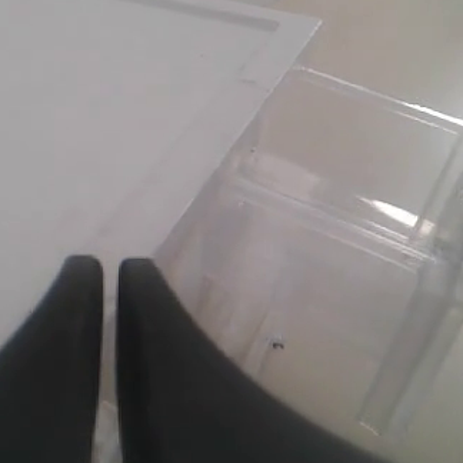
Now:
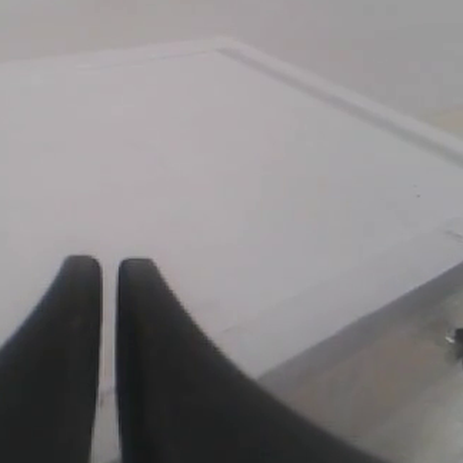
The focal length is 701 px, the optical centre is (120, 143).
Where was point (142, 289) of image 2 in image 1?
on the gripper
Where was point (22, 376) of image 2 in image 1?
on the gripper
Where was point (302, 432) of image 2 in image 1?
on the gripper
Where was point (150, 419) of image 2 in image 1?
on the gripper
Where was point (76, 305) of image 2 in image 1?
on the gripper
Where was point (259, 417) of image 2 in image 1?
on the gripper
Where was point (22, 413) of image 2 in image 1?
on the gripper
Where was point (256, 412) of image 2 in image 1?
on the gripper
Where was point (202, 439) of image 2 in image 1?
on the gripper
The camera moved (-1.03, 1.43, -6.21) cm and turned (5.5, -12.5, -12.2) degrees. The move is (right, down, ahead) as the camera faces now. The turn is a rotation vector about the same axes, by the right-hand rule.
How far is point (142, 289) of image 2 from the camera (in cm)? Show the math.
Same point in image 1: it moves with the camera, so can't triangulate
Estimated depth ≈ 10.3 cm
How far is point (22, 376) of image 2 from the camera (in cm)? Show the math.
Same point in image 1: it moves with the camera, so can't triangulate
Estimated depth ≈ 7.7 cm
